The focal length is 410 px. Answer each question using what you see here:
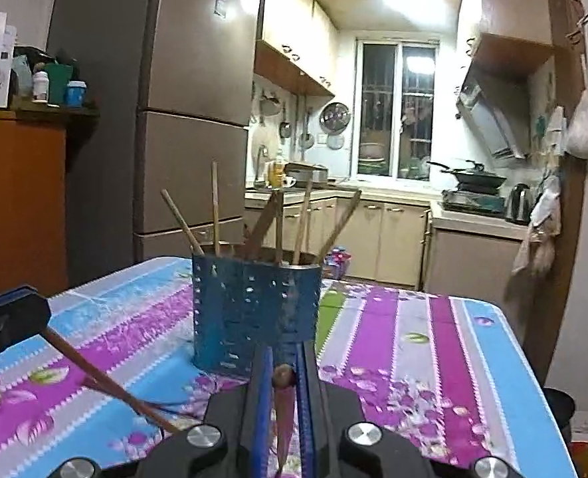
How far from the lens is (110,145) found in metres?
1.10

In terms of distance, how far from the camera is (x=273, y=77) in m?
2.96

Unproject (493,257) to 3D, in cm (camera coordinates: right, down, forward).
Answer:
(88.7, 7.4, 165.7)

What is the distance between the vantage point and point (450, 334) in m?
0.60

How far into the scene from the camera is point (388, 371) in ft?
1.57

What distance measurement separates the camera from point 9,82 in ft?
2.80

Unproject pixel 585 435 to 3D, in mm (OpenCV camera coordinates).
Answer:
(1293, 840, 1294)

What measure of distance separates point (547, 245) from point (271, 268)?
140.9 centimetres

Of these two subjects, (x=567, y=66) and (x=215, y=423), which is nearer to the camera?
(x=215, y=423)

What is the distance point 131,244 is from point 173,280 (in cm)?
40.1

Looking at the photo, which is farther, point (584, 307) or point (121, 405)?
point (584, 307)

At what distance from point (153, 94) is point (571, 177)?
1.48 m

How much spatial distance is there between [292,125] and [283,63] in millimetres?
1105

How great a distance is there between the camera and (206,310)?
0.44 metres

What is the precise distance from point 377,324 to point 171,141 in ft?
2.70

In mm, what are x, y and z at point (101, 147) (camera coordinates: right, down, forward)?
(-578, -281, 1118)

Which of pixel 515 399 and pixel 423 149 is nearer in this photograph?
pixel 515 399

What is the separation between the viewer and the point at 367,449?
0.236 ft

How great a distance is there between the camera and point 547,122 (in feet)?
5.57

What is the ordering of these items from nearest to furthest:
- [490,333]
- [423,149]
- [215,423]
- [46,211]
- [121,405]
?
[215,423], [121,405], [490,333], [46,211], [423,149]

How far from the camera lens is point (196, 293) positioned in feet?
1.47

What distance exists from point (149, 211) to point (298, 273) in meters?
0.81

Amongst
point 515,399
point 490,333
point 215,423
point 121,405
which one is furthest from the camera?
point 490,333
